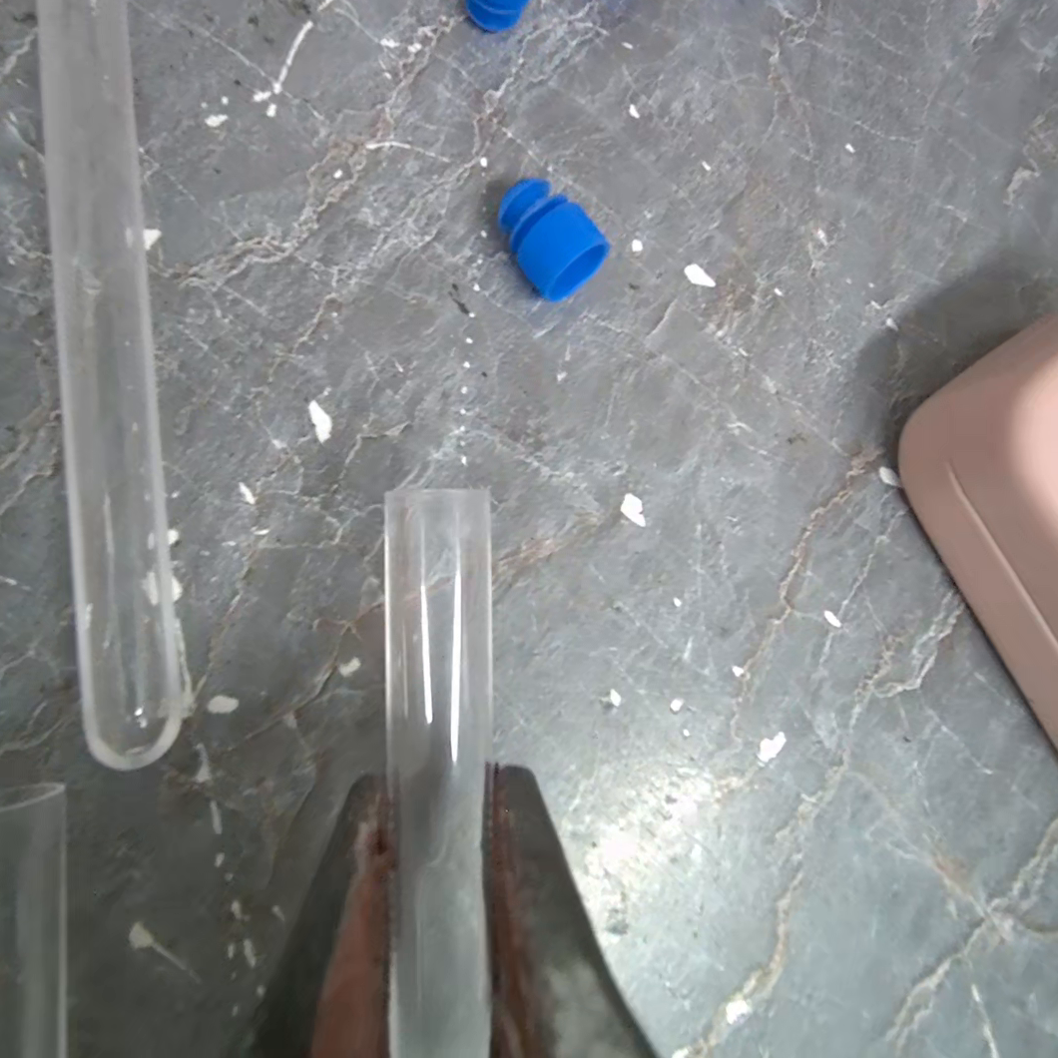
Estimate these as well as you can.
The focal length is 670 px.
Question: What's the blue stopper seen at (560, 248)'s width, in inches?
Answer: 0.6

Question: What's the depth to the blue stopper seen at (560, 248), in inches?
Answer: 4.9

